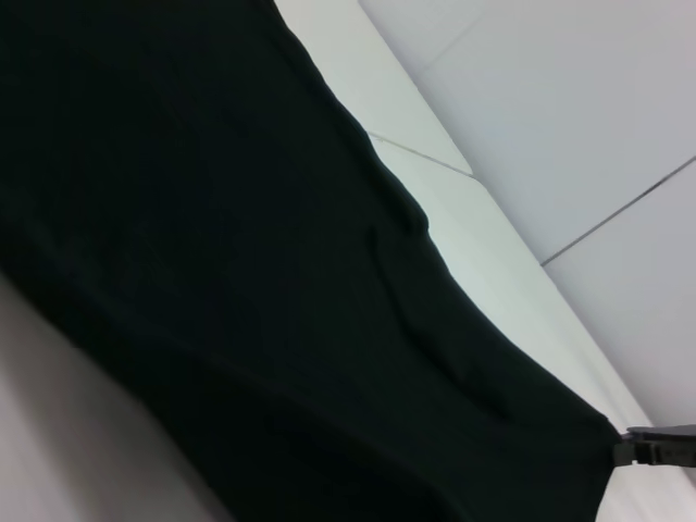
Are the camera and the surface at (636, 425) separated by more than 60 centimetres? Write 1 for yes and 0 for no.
1
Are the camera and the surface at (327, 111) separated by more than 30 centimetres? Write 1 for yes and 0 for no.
1
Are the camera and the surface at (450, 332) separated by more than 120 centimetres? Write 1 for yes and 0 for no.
0
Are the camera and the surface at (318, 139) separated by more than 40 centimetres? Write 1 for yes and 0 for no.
1
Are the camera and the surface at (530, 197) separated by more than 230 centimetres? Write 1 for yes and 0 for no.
0
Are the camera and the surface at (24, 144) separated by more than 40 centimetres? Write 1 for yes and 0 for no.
0
